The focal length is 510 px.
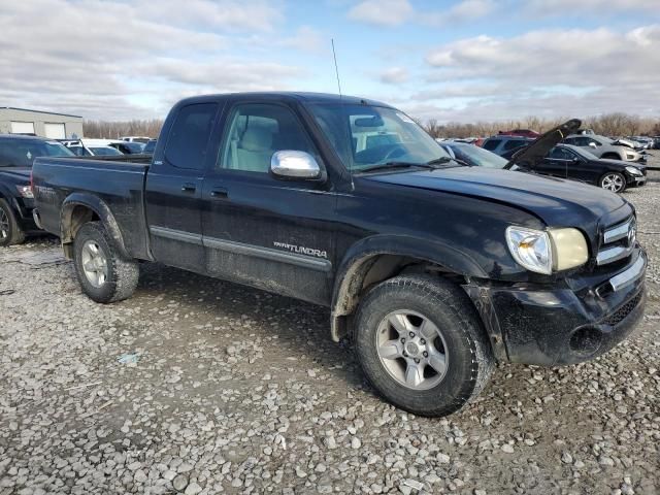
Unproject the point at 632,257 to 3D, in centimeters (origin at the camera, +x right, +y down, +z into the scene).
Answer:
(190, 6, 319)

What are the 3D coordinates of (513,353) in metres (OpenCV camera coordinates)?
(0.97, 0.56, 2.69)

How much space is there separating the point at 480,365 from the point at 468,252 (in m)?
0.63

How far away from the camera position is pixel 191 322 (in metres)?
4.61

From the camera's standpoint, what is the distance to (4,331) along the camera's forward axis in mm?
4418

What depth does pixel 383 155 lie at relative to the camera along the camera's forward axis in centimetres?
356

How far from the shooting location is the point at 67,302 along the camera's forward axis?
5145 mm

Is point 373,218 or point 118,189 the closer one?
point 373,218

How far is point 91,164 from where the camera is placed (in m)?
4.95

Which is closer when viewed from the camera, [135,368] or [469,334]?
[469,334]

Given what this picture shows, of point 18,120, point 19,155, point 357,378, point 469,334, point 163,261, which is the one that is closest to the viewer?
point 469,334

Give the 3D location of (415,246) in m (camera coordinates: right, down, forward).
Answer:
(0.47, 0.00, 2.82)

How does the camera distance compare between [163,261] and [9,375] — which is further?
[163,261]

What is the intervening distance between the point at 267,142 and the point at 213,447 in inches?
81.5

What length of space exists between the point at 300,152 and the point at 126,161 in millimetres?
3074

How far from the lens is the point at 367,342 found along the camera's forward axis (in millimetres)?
3166

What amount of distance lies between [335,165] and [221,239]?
1.15 meters

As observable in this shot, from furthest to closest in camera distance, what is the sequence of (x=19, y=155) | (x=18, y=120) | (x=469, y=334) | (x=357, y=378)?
(x=18, y=120), (x=19, y=155), (x=357, y=378), (x=469, y=334)

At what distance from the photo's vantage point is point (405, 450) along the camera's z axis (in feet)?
9.07

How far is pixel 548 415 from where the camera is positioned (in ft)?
10.1

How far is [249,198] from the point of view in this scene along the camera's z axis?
362cm

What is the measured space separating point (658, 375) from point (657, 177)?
1986 centimetres

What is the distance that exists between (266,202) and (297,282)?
0.59 metres
